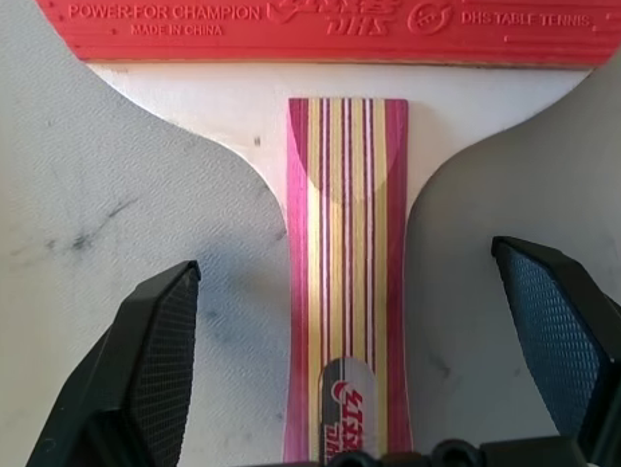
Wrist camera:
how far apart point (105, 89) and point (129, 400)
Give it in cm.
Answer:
About 8.1 cm.
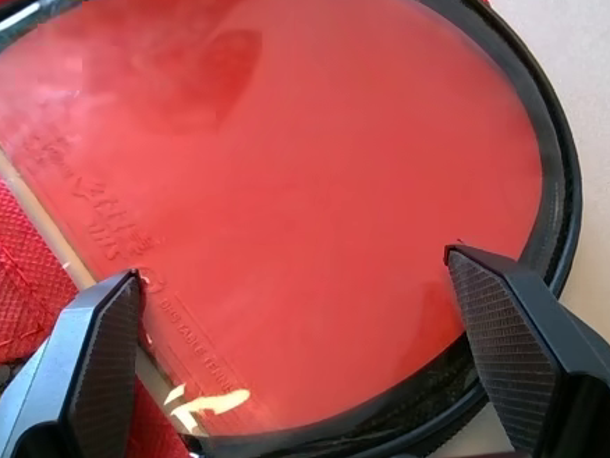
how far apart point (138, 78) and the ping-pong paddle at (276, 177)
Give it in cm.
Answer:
About 4.5 cm.
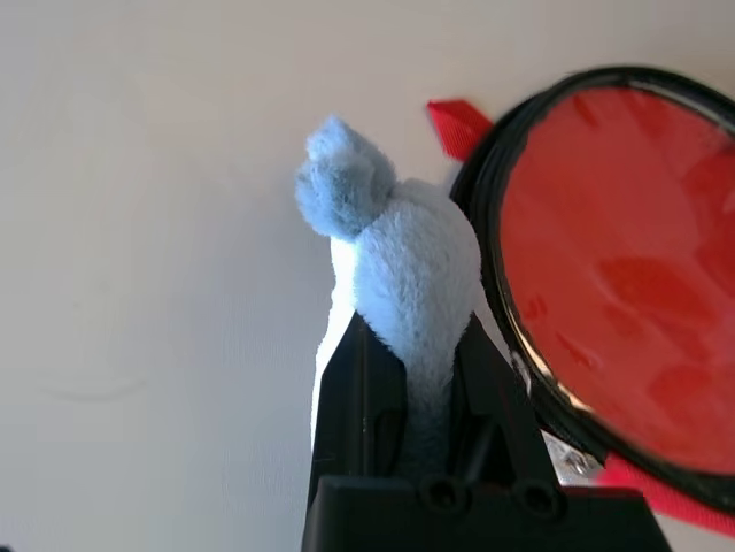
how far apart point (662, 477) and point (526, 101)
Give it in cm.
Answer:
About 16.5 cm.
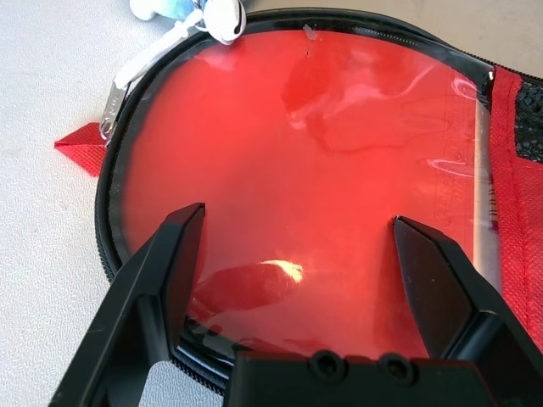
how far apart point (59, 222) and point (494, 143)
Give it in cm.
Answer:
About 20.2 cm.
